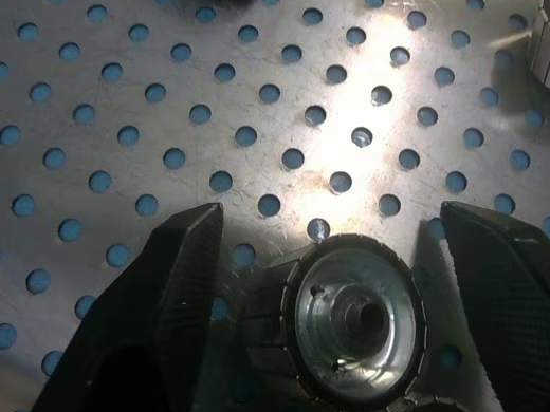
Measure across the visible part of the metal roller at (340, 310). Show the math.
Physical size ≈ 3.2 cm
Edges: (314, 399), (362, 237)
Size in the image = sqrt((362 - 314)^2 + (399 - 237)^2) = 169 px
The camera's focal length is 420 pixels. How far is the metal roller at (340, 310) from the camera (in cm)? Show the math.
Distance from the camera = focal length * physical size / size in the image = 420 * 3.2 / 169 = 8.0 cm
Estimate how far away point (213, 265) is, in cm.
8.9
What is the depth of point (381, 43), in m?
0.13
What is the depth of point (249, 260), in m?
0.11
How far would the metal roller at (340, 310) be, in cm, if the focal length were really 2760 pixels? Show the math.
Distance from the camera = focal length * physical size / size in the image = 2760 * 3.2 / 169 = 52.3 cm
